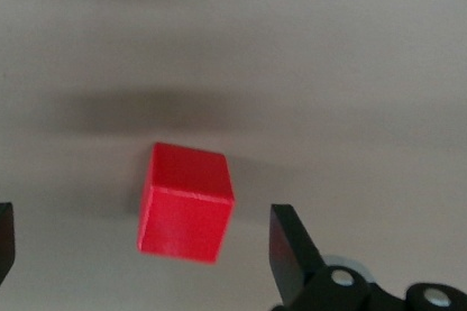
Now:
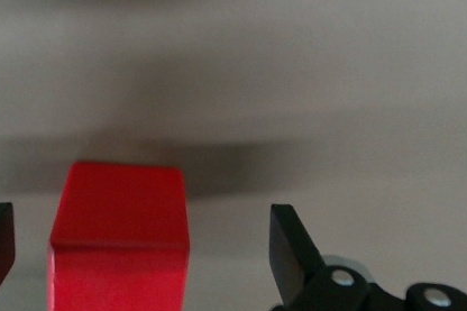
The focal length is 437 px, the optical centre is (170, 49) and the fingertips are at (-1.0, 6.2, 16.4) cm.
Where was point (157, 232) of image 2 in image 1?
[211, 189]
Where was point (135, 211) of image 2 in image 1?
[197, 174]
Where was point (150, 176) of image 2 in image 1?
[204, 153]
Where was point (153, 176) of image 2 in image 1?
[206, 153]
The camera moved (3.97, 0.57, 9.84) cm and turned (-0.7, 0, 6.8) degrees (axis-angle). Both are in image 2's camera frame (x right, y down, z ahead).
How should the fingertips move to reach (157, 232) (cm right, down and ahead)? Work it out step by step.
Same point in image 1: (211, 189)
Lens distortion: small
Corrected for the turn = (211, 189) rotated by (0.7, 0, -6.8) degrees = (227, 177)
Disparity in x = 227 - 157 = 70 px
Pixels from centre = 227 - 170 = 57 px
Depth = (focal length * move right - pixels from centre * move ahead) / disparity = (437 * 3.97 - 57 * 9.84) / 70 = (1734.89 - 560.88) / 70 = 1174.01 / 70 = 16.8 cm
Right of the camera = (x - centre x) * depth / focal length = (157 - 170) * 16.8 / 437 = -0.5 cm
Down from the camera = (y - centre y) * depth / focal length = (232 - 49) * 16.8 / 437 = 7.0 cm
Offset = (right, down, depth) - fingertips = (-0.5, 7.0, 16.8) - (-1.0, 6.2, 16.4) = (0.5, 0.8, 0.4) cm
Would the fingertips close on that exact spot? yes
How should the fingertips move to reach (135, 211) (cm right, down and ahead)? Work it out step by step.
Same point in image 1: (197, 174)
Lens distortion: small
Corrected for the turn = (197, 174) rotated by (0.7, 0, -6.8) degrees = (211, 164)
Disparity in x = 211 - 135 = 76 px
Pixels from centre = 211 - 170 = 41 px
Depth = (focal length * move right - pixels from centre * move ahead) / disparity = (437 * 3.97 - 41 * 9.84) / 76 = (1734.89 - 403.44) / 76 = 1331.45 / 76 = 17.5 cm
Right of the camera = (x - centre x) * depth / focal length = (135 - 170) * 17.5 / 437 = -1.4 cm
Down from the camera = (y - centre y) * depth / focal length = (211 - 49) * 17.5 / 437 = 6.5 cm
Offset = (right, down, depth) - fingertips = (-1.4, 6.5, 17.5) - (-1.0, 6.2, 16.4) = (-0.4, 0.3, 1.1) cm
Would the fingertips close on that exact spot? maybe
